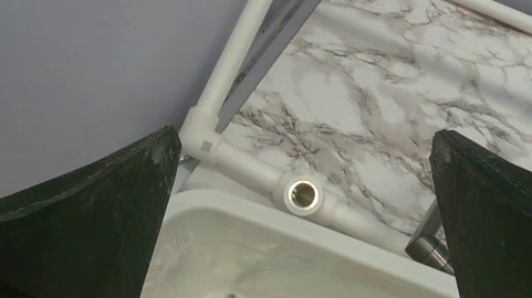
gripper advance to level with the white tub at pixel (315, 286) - 0.5 inches.
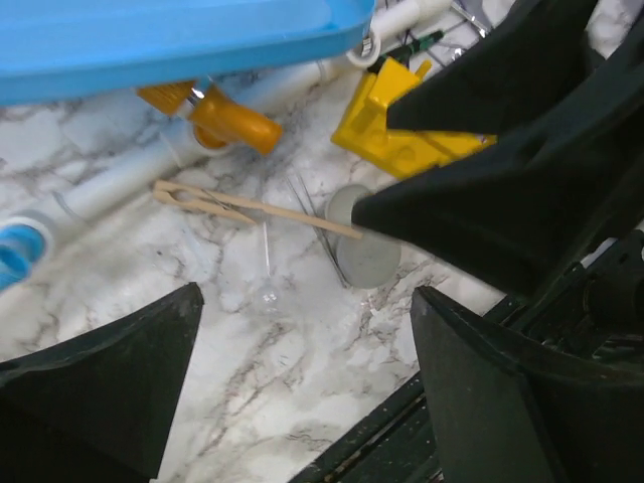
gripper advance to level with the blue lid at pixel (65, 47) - 4.6 inches.
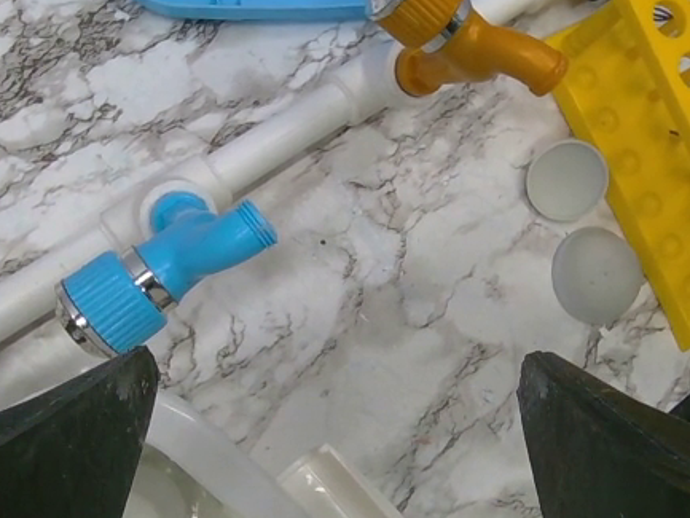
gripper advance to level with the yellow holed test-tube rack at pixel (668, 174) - 9.9 inches.
